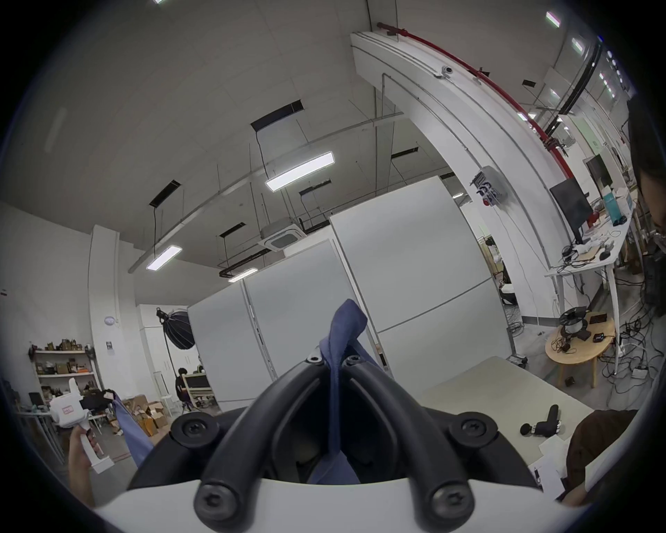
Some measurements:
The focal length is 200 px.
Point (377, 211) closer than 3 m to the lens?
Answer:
Yes.
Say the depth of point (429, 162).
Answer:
About 6.91 m.
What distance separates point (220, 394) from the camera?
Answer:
About 1.74 m.
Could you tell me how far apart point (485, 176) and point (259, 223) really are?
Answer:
About 7.31 m.
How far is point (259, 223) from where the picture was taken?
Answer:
About 7.26 m.
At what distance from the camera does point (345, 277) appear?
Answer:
About 1.69 m.
